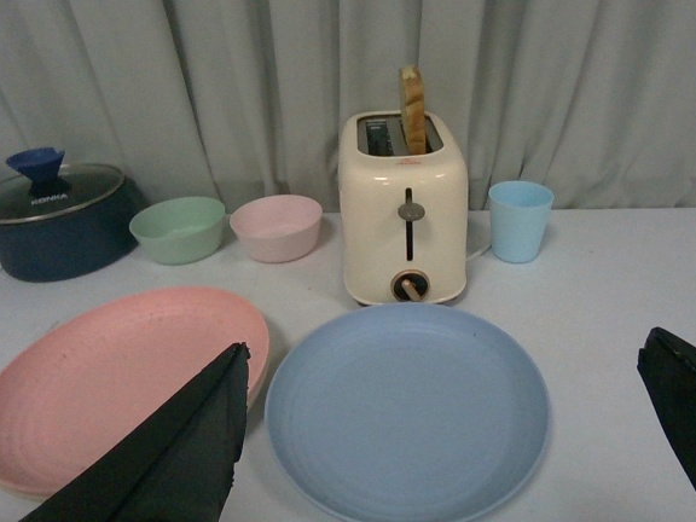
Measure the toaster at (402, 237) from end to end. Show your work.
True span ~ 18.8 cm
Edges: (402, 132), (402, 300)
Span in pixels = 300 - 132 = 168 px
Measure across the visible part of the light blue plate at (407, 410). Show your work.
True span ~ 22.2 cm
Edges: (266, 412), (547, 412)
Span in pixels = 547 - 266 = 281 px
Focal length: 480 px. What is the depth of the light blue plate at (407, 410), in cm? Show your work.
Distance = focal length * true span / span in pixels = 480 * 22.2 / 281 = 37.9 cm
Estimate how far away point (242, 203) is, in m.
0.709
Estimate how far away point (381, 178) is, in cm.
44.8
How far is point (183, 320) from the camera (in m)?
0.501
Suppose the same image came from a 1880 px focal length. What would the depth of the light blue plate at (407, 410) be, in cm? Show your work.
Distance = focal length * true span / span in pixels = 1880 * 22.2 / 281 = 148.5 cm
